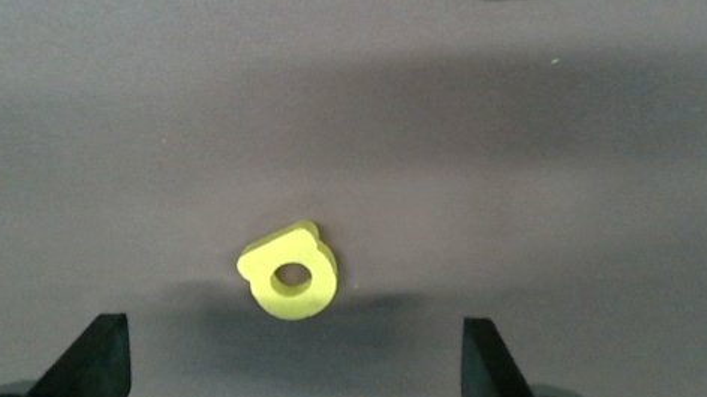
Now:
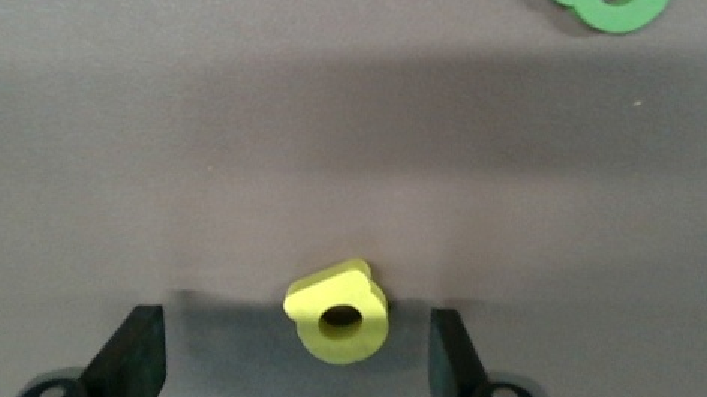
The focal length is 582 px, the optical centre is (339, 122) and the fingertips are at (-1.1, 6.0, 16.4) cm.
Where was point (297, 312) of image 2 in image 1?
[250, 271]
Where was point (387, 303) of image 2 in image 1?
[335, 261]
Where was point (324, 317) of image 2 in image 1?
[276, 276]
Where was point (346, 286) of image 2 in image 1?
[294, 245]
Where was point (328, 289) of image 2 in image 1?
[277, 249]
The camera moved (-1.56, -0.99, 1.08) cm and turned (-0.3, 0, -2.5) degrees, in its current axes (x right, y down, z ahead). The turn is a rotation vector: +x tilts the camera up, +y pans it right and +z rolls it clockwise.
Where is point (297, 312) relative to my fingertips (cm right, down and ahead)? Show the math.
Same point in image 1: (250, 271)
Lens distortion: small
Corrected for the turn = (250, 271) rotated by (0.3, 0, 2.5) degrees = (244, 264)
Shift in x = 244 − 297 = -53 px
Pixels from centre = 244 − 339 = -95 px
Depth = (focal length × move right − pixels from centre × move ahead) ÷ shift = (582 × (-1.56) − (-95) × 1.08) ÷ (-53) = (-907.92 − (-102.6)) ÷ (-53) = -805.32 ÷ (-53) = 15.2 cm
Right of the camera = (x − centre x) × depth ÷ focal length = (297 − 339) × 15.2 ÷ 582 = -1.1 cm
Down from the camera = (y − centre y) × depth ÷ focal length = (312 − 122) × 15.2 ÷ 582 = 5.0 cm
From the fingertips = (right, down, depth) − fingertips = (-1.1, 5.0, 15.2) − (-1.1, 6.0, 16.4) = (0.0, -1.0, -1.2) cm
Between the fingers? maybe
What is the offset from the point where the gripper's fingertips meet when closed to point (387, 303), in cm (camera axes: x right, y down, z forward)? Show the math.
Same point in image 1: (335, 261)
Lens distortion: small
Corrected for the turn = (335, 261) rotated by (0.3, 0, 2.5) degrees = (329, 257)
Shift in x = 329 − 387 = -58 px
Pixels from centre = 329 − 339 = -10 px
Depth = (focal length × move right − pixels from centre × move ahead) ÷ shift = (582 × (-1.56) − (-10) × 1.08) ÷ (-58) = (-907.92 − (-10.8)) ÷ (-58) = -897.12 ÷ (-58) = 15.5 cm
Right of the camera = (x − centre x) × depth ÷ focal length = (387 − 339) × 15.5 ÷ 582 = 1.3 cm
Down from the camera = (y − centre y) × depth ÷ focal length = (303 − 122) × 15.5 ÷ 582 = 4.8 cm
From the fingertips = (right, down, depth) − fingertips = (1.3, 4.8, 15.5) − (-1.1, 6.0, 16.4) = (2.4, -1.2, -0.9) cm
Between the fingers? maybe
